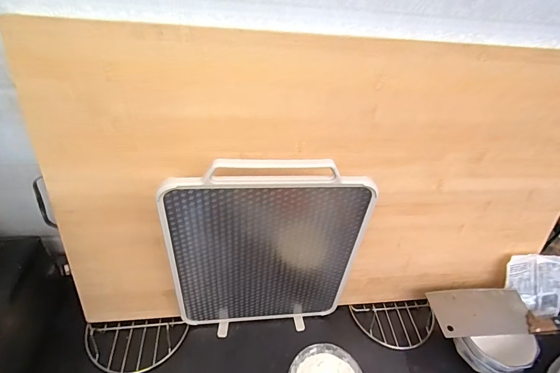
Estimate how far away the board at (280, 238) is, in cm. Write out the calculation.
Edges: (155, 197), (378, 197)
Real size: about 34.6 cm
Size in pixels = 378 - 155 = 223 px
Focal length: about 330 px
Distance from the camera = focal length * real size / size in pixels = 330 * 34.6 / 223 = 51.2 cm
